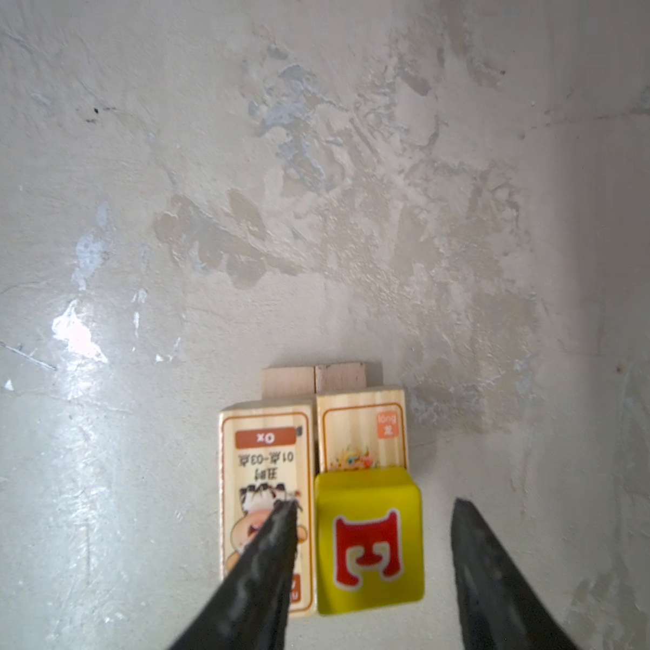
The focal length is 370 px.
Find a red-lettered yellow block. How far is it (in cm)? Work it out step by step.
Pixel: (368, 502)
Edges: (317, 542), (421, 538)
Size in the image = √((421 - 317)² + (542 - 538)²) = 104 px
True size ≈ 2.8 cm
Depth = focal length × true size / size in the image = 370 × 2.8 / 104 = 10.0 cm
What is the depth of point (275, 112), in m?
0.20
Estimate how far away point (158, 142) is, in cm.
18.7
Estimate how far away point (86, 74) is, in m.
0.18
